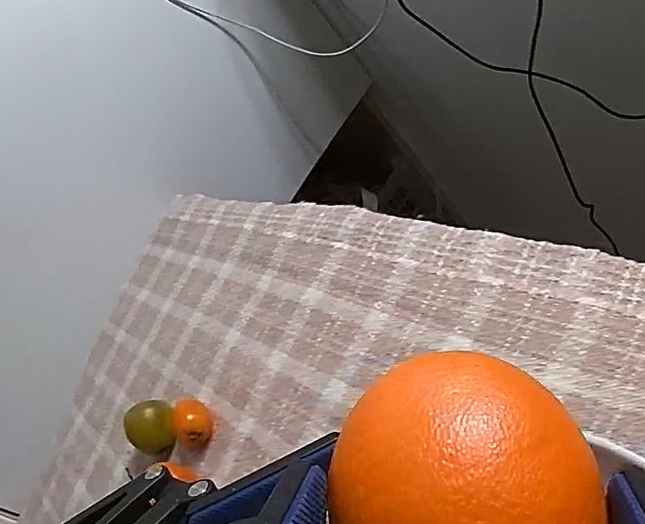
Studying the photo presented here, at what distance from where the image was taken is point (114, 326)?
0.46 meters

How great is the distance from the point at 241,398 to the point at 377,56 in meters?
0.45

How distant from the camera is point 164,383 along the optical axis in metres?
0.36

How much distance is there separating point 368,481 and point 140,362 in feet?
1.07

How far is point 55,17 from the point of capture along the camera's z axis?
0.43m

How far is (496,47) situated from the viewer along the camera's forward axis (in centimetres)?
47.1

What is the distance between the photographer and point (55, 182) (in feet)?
1.50

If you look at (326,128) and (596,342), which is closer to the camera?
(596,342)

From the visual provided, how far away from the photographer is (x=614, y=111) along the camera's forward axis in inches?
17.95

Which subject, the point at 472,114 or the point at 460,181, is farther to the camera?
the point at 460,181

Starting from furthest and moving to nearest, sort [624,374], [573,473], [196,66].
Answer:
1. [196,66]
2. [624,374]
3. [573,473]

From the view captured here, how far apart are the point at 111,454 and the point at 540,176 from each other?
54.3 centimetres

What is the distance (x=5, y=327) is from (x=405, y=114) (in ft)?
1.69

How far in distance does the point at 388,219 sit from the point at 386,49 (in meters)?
0.36

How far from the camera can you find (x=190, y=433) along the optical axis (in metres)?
0.29

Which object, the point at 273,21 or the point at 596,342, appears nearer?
the point at 596,342

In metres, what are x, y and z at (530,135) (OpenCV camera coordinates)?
(0.221, -0.144, 0.564)

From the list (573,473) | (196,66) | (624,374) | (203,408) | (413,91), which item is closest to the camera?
(573,473)

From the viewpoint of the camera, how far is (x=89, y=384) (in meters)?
0.44

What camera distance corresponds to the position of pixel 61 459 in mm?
411

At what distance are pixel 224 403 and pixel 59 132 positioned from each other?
309 mm

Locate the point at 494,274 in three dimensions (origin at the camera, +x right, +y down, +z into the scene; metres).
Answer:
(0.076, 0.005, 0.238)

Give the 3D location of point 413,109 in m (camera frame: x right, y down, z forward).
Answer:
(0.106, -0.190, 0.661)
